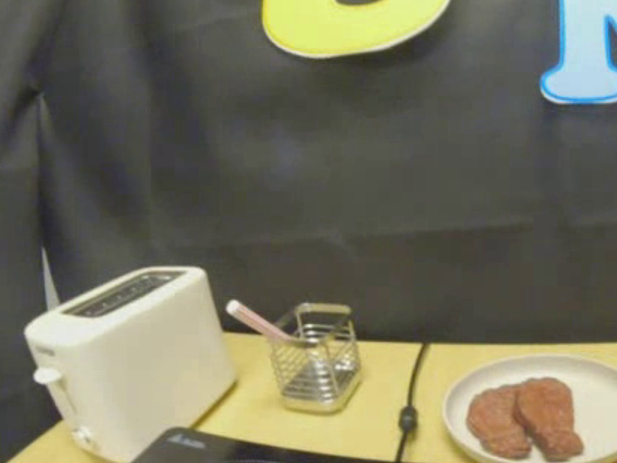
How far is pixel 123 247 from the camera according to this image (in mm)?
901

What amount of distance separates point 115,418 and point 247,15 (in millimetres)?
670

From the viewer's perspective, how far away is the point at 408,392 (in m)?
0.54

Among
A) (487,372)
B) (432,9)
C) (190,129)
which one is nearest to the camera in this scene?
(487,372)

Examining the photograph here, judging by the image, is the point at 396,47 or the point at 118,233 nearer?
the point at 396,47

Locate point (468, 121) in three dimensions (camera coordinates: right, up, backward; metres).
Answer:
(0.214, 0.178, -0.627)

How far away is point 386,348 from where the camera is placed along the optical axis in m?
0.68

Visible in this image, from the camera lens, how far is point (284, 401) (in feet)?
1.83

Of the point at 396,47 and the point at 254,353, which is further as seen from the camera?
the point at 254,353

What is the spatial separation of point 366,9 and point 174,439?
2.180 feet

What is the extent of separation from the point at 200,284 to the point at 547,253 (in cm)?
47.6

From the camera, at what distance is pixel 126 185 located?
87.1 centimetres

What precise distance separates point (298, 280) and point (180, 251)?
0.24 m

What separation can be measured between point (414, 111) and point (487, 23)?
18.0 cm

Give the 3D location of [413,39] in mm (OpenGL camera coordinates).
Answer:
(127, 315, -631)

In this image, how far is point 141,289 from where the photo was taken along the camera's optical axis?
557 millimetres

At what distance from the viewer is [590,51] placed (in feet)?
1.76

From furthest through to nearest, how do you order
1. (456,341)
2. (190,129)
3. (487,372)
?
(190,129) → (456,341) → (487,372)

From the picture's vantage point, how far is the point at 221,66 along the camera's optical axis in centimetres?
75.9

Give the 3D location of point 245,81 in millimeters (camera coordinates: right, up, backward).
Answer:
(-119, 268, -744)

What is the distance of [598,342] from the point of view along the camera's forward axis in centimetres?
59.8

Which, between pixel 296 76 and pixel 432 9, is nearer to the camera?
pixel 432 9

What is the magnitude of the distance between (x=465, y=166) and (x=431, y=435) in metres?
0.41
